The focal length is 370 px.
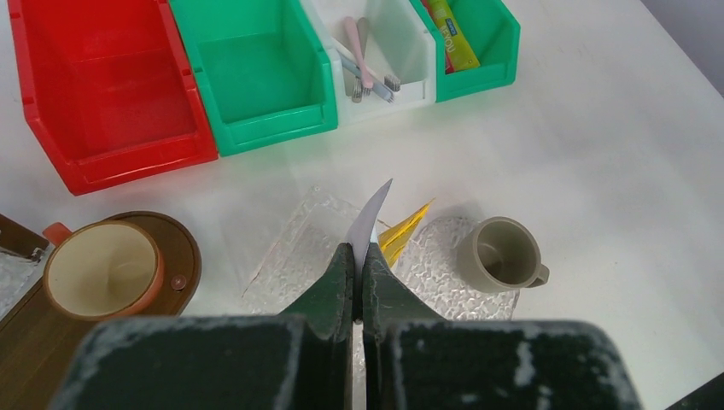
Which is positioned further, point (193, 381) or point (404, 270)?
point (404, 270)

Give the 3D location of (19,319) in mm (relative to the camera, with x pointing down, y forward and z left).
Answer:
(81, 262, 248)

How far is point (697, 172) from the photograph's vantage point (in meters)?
0.498

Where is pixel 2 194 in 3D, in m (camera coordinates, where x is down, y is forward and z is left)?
(-0.010, 0.315, 0.313)

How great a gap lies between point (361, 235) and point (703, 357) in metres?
0.464

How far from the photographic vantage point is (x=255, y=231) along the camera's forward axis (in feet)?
1.136

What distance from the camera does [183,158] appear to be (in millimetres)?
328

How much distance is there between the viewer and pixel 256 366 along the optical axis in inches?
1.24

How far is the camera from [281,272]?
335 mm

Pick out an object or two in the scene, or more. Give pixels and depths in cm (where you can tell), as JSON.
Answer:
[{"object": "orange cup", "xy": [102, 269], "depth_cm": 24.8}, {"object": "white toothpaste tube", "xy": [373, 218]}, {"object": "yellow toothpaste tube", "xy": [405, 231]}]

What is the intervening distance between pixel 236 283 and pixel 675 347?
45.5 cm

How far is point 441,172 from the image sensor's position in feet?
1.367

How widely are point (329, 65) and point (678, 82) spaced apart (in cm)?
58.1

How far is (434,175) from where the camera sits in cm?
41.2

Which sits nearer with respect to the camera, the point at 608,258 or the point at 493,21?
the point at 608,258

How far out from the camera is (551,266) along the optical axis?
1.295 ft

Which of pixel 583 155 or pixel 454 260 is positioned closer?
pixel 454 260

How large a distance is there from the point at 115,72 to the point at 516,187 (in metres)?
0.454
